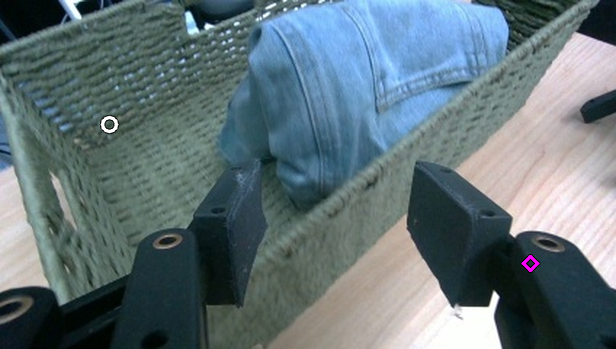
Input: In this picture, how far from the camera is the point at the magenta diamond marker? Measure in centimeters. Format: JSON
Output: {"value_cm": 6.1}
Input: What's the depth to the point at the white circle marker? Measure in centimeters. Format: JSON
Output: {"value_cm": 30.9}
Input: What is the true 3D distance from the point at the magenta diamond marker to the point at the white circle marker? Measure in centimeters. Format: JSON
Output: {"value_cm": 35.1}
